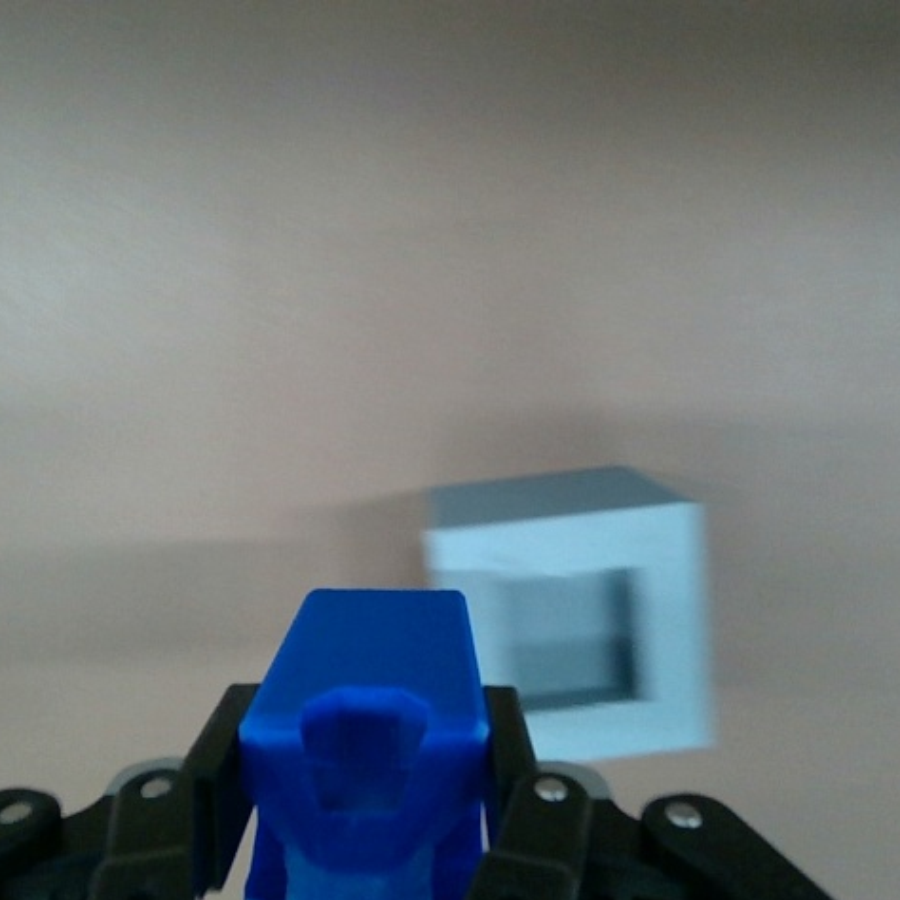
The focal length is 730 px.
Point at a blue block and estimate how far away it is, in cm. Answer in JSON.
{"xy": [363, 735], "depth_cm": 14.0}
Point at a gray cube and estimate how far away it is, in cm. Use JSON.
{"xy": [578, 568], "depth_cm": 25.2}
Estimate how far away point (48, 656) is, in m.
0.328
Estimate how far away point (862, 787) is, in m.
0.357
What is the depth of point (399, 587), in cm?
33.1
